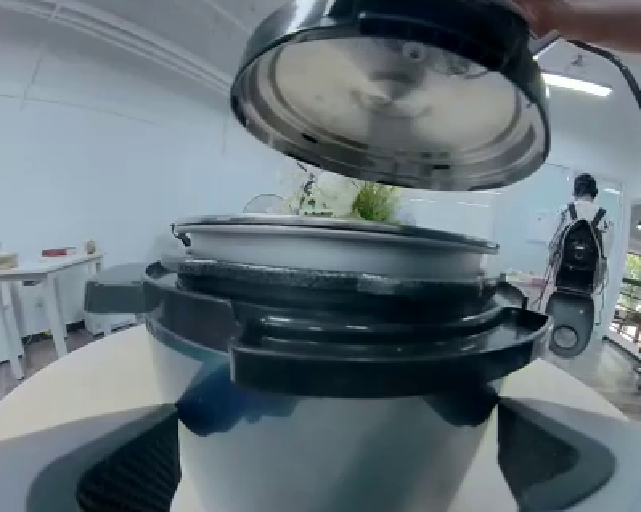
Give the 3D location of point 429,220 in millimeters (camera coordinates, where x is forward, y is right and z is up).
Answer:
(3452, 1636, 573)

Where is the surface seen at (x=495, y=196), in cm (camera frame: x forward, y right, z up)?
(298.3, 249.8, 95.3)

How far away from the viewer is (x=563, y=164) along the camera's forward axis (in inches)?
96.38

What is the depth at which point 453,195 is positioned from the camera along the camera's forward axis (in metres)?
3.270

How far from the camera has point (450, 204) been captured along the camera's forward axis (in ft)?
10.826

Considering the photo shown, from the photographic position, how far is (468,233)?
319.3 centimetres

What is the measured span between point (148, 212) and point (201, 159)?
3.300 ft

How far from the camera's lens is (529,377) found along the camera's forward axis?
32.0cm

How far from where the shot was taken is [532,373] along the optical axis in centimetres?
33.2

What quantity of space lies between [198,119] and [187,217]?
1.299 metres

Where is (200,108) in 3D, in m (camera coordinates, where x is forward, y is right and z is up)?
(2.934, -1.618, 1.981)

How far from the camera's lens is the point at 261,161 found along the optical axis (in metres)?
4.039

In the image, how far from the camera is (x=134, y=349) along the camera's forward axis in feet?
1.381

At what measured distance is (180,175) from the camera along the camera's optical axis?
286.5 cm
